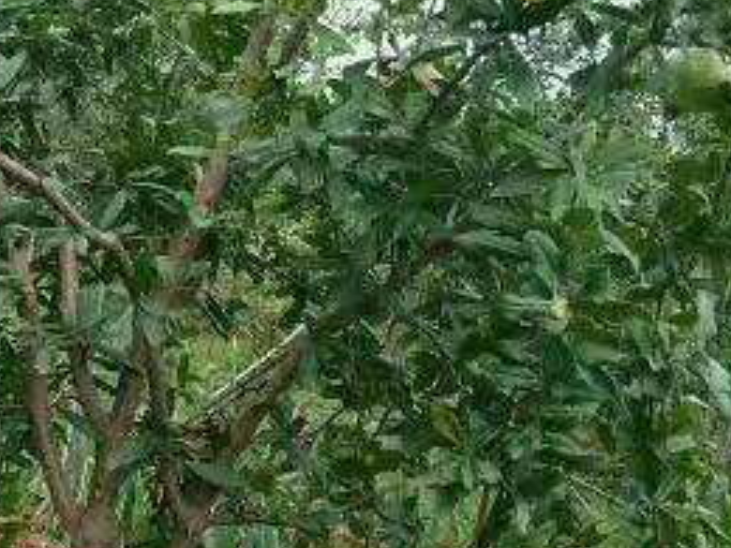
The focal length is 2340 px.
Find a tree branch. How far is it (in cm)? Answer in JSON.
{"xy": [43, 400], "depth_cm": 190.5}
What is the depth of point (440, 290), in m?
1.697
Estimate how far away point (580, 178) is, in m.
1.514
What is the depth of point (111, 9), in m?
2.045
